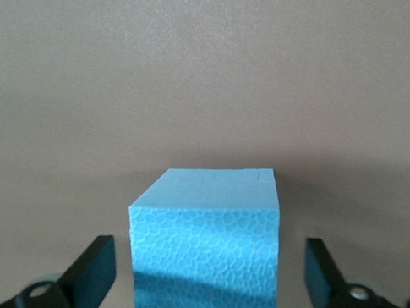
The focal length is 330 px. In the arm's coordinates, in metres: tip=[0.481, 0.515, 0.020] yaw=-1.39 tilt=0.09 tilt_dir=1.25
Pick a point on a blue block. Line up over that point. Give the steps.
Blue block: at (205, 236)
Where the gripper would land: (213, 245)
Gap right in the picture ~ 0.003 m
Gap up in the picture ~ 0.022 m
Picture right, in the arm's axes = (cos(yaw), sin(yaw)) = (cos(-1.39), sin(-1.39)) = (0.180, -0.984)
Picture up, in the arm's axes = (-sin(yaw), cos(yaw)) = (0.984, 0.180)
Move = gap right * picture right + gap up * picture up = 0.003 * (0.180, -0.984) + 0.022 * (0.984, 0.180) = (0.022, 0.001) m
New position = tip + move = (0.481, 0.515) + (0.022, 0.001) = (0.503, 0.516) m
Distance to move = sqrt(0.022**2 + 0.001**2) = 0.022 m
Lined up before moving (within 0.02 m)? 0.022 >= 0.02, so no
